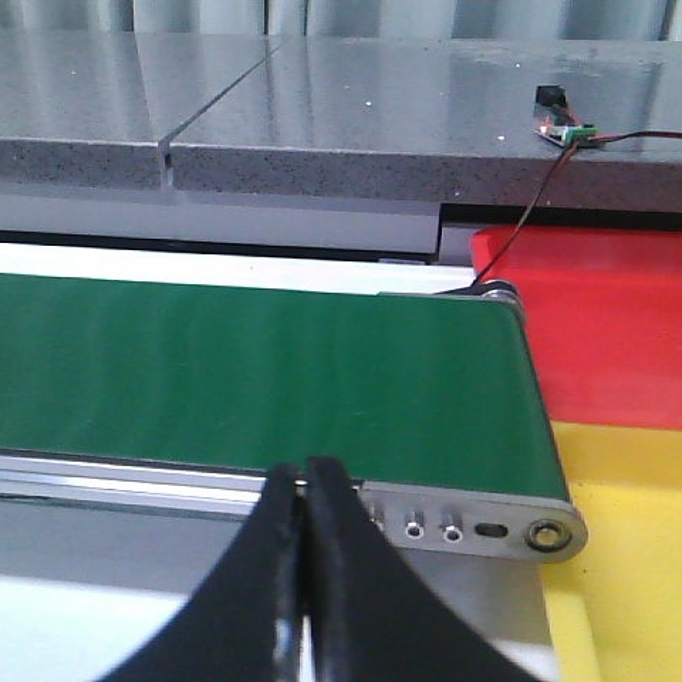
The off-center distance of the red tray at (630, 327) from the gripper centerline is 22.1 cm right.
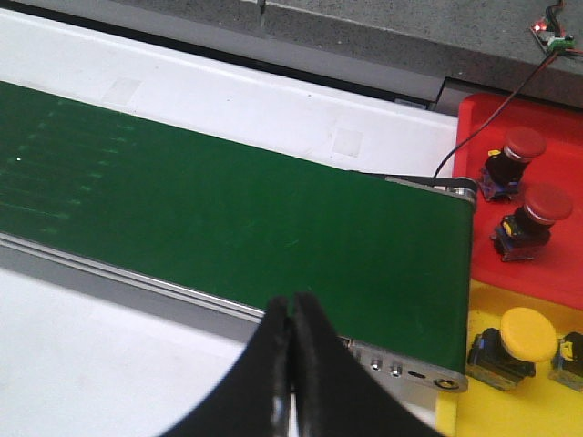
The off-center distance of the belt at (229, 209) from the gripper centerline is 5.3 cm left.
